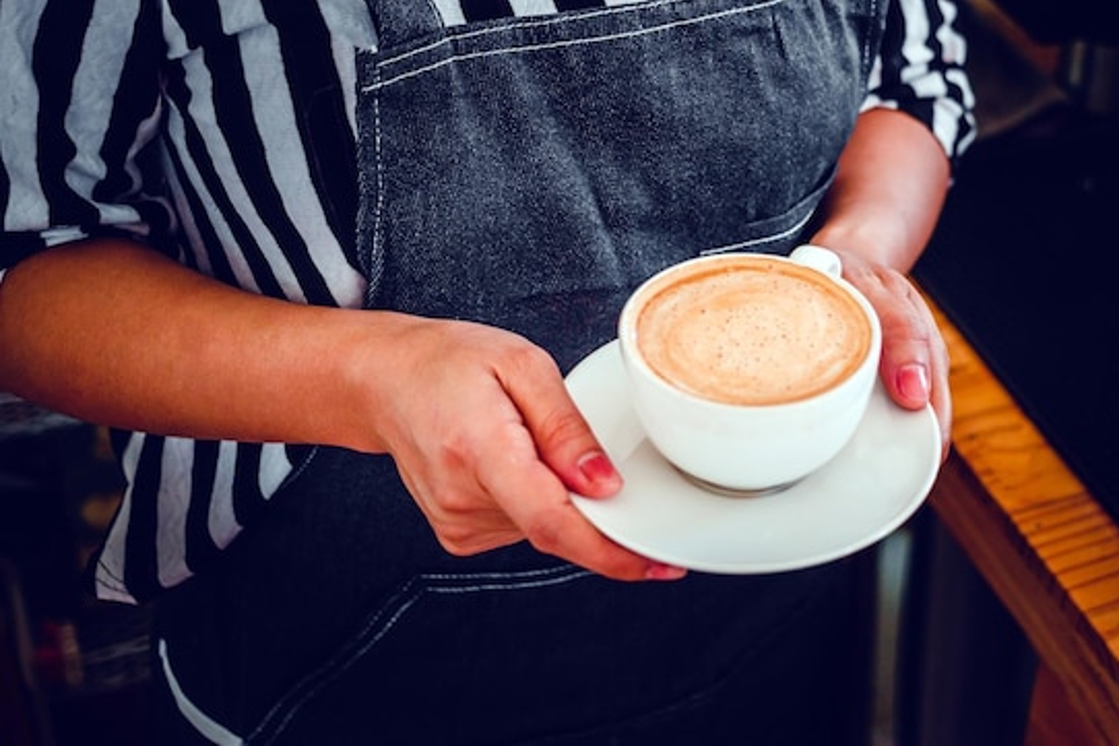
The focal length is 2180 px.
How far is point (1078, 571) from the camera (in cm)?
106.0
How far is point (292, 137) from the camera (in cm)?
98.8
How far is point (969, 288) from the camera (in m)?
1.232
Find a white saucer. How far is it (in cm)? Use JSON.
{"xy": [752, 521], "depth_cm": 87.9}
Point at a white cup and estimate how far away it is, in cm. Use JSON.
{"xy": [748, 381], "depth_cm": 87.4}
